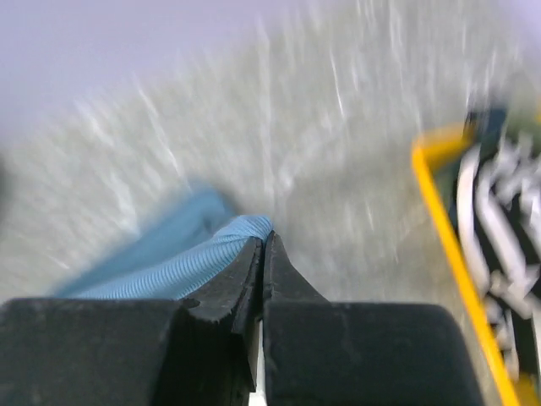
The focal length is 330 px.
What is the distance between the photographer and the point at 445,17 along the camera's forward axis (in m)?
0.508

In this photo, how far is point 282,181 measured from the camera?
505 millimetres

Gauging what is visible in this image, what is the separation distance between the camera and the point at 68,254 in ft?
1.854

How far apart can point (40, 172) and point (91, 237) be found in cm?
18.7

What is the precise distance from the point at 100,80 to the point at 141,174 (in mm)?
182

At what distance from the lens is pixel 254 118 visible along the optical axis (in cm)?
54.3

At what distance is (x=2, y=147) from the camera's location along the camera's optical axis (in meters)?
0.663

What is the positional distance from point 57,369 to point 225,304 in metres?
0.045

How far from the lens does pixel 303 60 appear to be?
21.55 inches

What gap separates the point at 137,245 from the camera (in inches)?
21.06

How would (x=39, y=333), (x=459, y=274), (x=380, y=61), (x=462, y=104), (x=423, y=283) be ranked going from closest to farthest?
(x=39, y=333) → (x=459, y=274) → (x=423, y=283) → (x=462, y=104) → (x=380, y=61)

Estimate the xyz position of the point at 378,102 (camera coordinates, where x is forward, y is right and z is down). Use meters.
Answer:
(0.500, 0.153, -0.149)

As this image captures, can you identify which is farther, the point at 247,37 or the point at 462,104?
the point at 247,37

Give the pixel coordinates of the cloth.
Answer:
(186, 259)

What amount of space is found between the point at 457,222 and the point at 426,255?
0.059 metres

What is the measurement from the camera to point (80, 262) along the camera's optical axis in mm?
556

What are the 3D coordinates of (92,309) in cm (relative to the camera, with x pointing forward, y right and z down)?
(3.4, -1.9, 1.1)

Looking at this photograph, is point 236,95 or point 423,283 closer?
point 423,283
